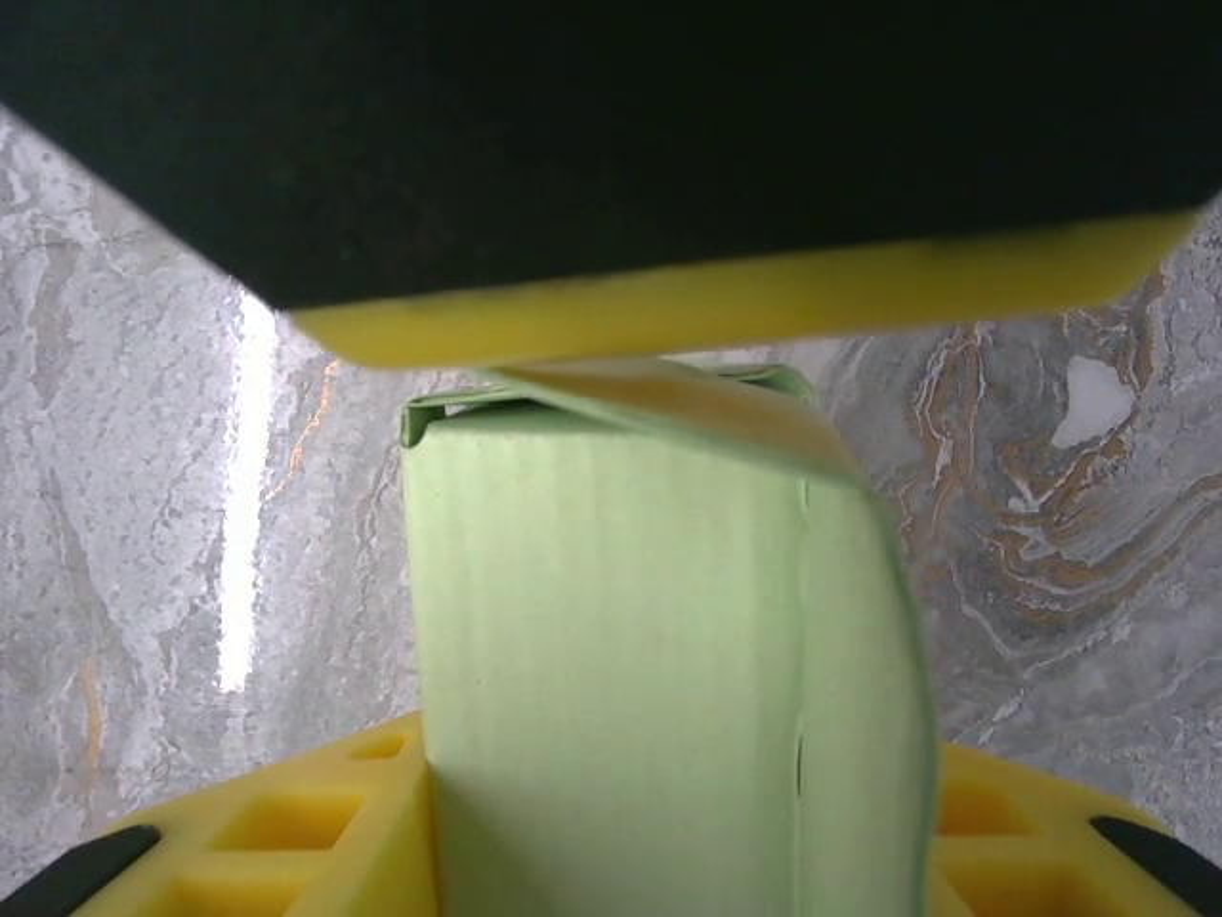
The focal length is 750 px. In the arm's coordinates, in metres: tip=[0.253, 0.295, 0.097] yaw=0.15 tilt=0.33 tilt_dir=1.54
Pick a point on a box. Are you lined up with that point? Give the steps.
Box: pixel (631, 709)
Going straight down, the gripper lands at: (622, 741)
Gap right in the image: about -0.001 m
Gap up in the image: about 0.016 m
Image right, in the arm's axes = (cos(yaw), sin(yaw)) = (cos(0.15), sin(0.15)) = (0.989, 0.149)
Image up, in the arm's axes = (-sin(yaw), cos(yaw)) = (-0.149, 0.989)
Move = gap right * image right + gap up * image up = -0.001 * (0.989, 0.149) + 0.016 * (-0.149, 0.989) = (-0.003, 0.016) m
Target = tip + move = (0.253, 0.295) + (-0.003, 0.016) = (0.250, 0.311) m
Length of the move = sqrt((-0.003)^2 + 0.016^2) = 0.016 m
Lined up (within 0.02 m)? 0.016 < 0.02, so yes
